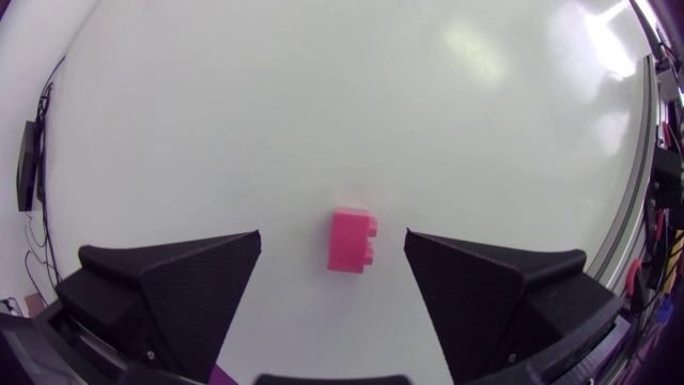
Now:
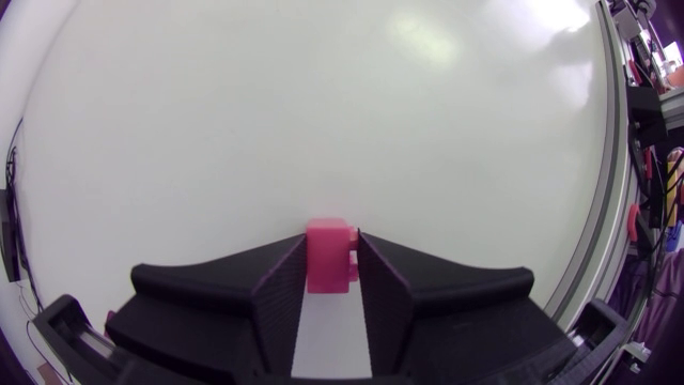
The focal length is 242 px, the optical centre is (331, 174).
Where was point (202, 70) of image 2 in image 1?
[279, 44]
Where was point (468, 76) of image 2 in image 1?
[518, 105]
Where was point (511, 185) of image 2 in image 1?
[535, 210]
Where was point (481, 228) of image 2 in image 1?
[502, 242]
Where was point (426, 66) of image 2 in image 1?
[484, 88]
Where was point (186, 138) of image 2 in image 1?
[254, 104]
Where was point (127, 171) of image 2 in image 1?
[183, 124]
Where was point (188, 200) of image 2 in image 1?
[245, 162]
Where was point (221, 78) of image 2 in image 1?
[298, 56]
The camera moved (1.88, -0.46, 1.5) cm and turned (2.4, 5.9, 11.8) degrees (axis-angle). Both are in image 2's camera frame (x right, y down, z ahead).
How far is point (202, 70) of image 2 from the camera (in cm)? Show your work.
Match in image 1: (279, 44)
Lens distortion: too large to triangulate
Estimated depth ≈ 14.8 cm
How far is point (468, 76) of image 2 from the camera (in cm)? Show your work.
Match in image 1: (518, 105)
Lens distortion: too large to triangulate
Estimated depth ≈ 14.4 cm
